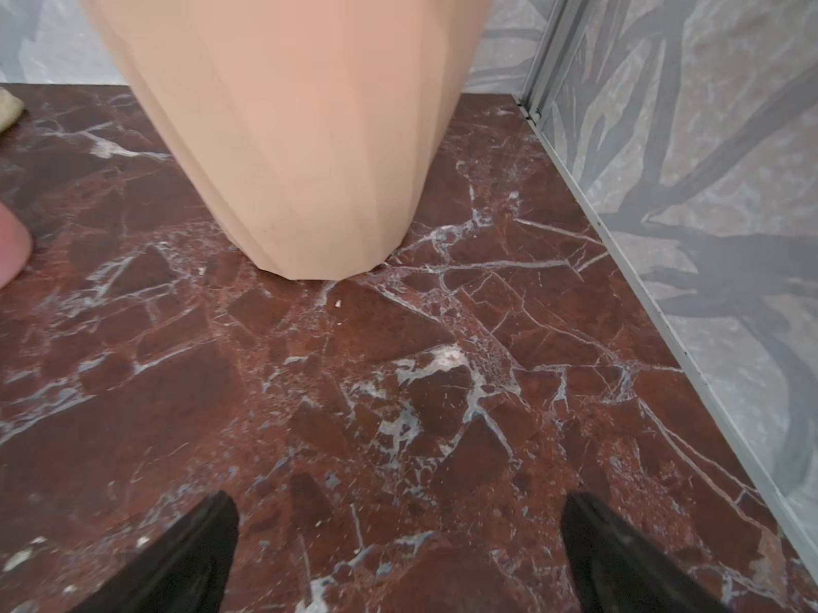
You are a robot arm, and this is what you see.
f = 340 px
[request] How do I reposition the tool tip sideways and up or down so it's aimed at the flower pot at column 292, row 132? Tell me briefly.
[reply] The offset is 4.7 centimetres to the left and 8.5 centimetres up.
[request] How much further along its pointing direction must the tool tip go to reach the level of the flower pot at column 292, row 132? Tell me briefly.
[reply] About 9.8 centimetres.
